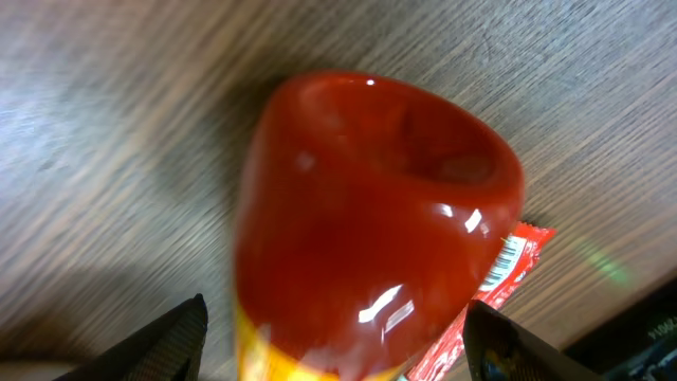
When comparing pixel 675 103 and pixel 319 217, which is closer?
pixel 319 217

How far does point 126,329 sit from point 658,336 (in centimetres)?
36.1

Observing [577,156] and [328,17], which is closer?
[328,17]

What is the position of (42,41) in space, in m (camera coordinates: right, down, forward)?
(-0.064, -0.032, 0.074)

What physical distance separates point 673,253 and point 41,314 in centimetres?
36.6

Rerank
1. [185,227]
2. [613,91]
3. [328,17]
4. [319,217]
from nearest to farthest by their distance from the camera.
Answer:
1. [319,217]
2. [328,17]
3. [185,227]
4. [613,91]

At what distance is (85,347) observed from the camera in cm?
12.9

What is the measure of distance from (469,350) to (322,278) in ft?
0.17

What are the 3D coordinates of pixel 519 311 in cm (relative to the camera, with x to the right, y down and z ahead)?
(12.2, 8.1, 22.4)

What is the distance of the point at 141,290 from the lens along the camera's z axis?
0.398 ft

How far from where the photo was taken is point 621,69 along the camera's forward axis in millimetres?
128

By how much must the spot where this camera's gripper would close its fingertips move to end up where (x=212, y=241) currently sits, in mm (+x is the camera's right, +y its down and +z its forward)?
(-42, -17, 23)

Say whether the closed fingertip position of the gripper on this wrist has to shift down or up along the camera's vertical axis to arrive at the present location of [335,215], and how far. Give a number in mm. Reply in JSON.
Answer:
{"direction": "up", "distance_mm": 30}

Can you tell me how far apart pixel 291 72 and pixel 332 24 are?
1.6 centimetres

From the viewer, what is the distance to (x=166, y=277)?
12.1 centimetres

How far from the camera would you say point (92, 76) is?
80mm

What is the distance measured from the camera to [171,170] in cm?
9.9

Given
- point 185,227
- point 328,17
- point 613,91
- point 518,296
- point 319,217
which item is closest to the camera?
point 319,217

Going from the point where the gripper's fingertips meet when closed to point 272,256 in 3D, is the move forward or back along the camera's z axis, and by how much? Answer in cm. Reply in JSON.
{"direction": "back", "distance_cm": 2.4}

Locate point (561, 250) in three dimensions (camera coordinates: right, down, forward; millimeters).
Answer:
(129, 35, 194)

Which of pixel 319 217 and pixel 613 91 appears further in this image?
pixel 613 91

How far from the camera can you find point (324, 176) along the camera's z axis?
0.07 metres

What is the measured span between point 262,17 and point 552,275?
0.714 feet

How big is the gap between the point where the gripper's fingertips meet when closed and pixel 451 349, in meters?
0.14

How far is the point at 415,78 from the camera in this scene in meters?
0.10

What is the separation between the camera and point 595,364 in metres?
0.28

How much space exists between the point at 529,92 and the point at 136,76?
124mm
